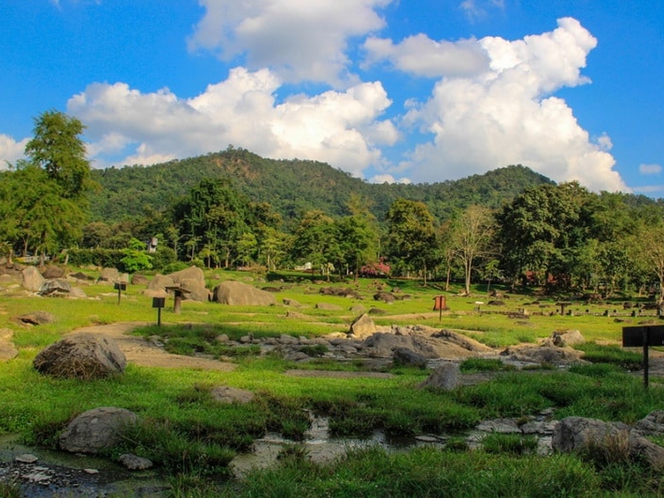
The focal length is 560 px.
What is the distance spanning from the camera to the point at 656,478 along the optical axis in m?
6.12

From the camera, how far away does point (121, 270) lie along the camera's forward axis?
75690 mm

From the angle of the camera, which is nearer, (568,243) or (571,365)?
(571,365)

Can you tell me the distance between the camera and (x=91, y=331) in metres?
20.8

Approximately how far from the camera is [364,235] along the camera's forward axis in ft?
249

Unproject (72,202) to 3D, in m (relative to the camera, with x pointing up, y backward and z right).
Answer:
(5.15, -62.96, -28.66)

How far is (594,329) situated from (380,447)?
27652 mm

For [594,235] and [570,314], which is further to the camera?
[594,235]

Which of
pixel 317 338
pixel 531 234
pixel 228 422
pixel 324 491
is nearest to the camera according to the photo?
pixel 324 491

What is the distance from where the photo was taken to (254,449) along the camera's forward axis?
27.4 feet

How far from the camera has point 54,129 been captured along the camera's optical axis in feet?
207

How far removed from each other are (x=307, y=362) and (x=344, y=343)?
521cm

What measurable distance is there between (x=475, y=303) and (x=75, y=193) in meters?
46.5

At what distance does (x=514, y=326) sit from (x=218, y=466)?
2731 centimetres

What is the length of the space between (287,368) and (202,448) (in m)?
8.53

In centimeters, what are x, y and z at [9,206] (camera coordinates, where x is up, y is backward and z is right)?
(434, -5917, -3334)

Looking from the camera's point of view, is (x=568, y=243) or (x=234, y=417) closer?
(x=234, y=417)

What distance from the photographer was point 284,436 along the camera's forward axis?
9140 mm

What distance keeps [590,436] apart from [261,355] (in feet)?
41.0

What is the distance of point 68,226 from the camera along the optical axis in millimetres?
62175

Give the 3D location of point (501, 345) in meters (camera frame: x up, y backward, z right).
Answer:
(-4.11, -23.87, 7.23)

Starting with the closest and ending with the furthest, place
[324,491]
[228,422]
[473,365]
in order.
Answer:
[324,491]
[228,422]
[473,365]

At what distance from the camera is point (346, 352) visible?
798 inches
